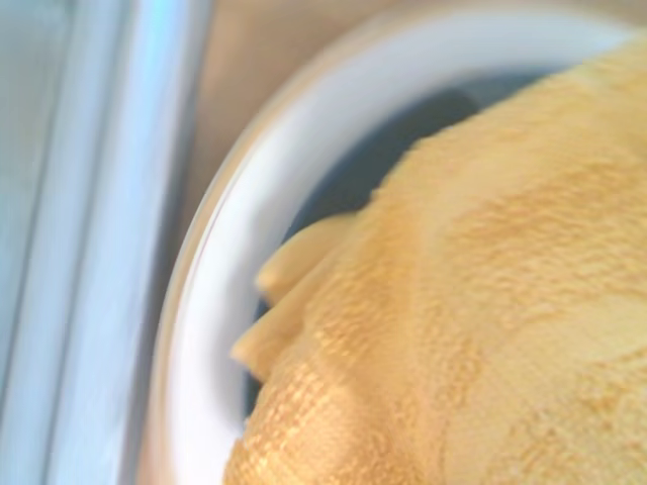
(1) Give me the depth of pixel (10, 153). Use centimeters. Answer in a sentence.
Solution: Looking through the camera, pixel (10, 153) is about 19.6 cm away.
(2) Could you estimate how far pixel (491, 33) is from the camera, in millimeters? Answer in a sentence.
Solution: The camera sees pixel (491, 33) at a depth of 219 mm.
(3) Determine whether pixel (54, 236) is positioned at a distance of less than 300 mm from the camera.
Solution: Yes.
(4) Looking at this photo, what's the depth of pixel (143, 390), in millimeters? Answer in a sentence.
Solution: The z-distance from the camera to pixel (143, 390) is 200 mm.
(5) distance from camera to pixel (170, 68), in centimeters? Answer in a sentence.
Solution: The z-distance from the camera to pixel (170, 68) is 20.2 cm.
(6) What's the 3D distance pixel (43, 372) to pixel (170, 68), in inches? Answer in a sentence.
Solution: Taking depth into account, pixel (43, 372) and pixel (170, 68) are 4.2 in apart.
